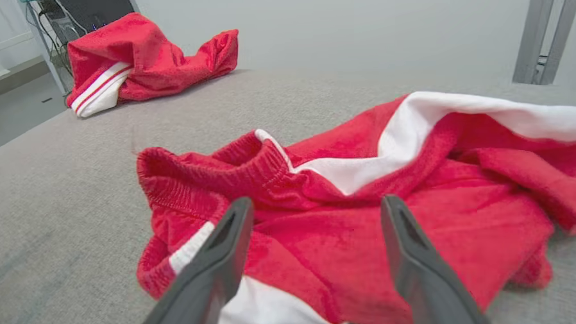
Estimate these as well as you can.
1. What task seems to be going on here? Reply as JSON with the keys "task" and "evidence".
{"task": "handling clothes, perhaps to pick up, spread out or fold them", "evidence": "the gripper is reaching towards a crumpled red and white garment on a grey surface"}
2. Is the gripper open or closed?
It is open.
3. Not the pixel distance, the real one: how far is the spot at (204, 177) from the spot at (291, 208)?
0.046 m
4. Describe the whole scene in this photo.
A crumpled piece of red fabric with white stripes lies on a grey surface, just beyond two dark gripper fingers. Another red piece with white stripes is bunched up further back on the left. Behind them are a pale wall, some metal framing on the right and a few dark cables at the top left.
